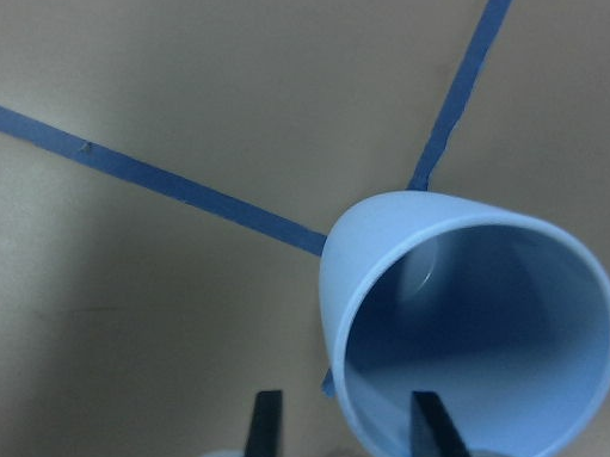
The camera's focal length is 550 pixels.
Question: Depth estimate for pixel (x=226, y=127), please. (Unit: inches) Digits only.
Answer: 9.4

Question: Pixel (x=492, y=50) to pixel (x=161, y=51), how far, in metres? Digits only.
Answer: 0.145

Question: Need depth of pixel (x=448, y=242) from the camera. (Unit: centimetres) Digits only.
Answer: 24.4

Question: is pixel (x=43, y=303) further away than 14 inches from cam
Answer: nope

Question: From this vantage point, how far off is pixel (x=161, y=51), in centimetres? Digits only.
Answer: 23.1

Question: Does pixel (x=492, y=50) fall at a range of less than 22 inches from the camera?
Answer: yep

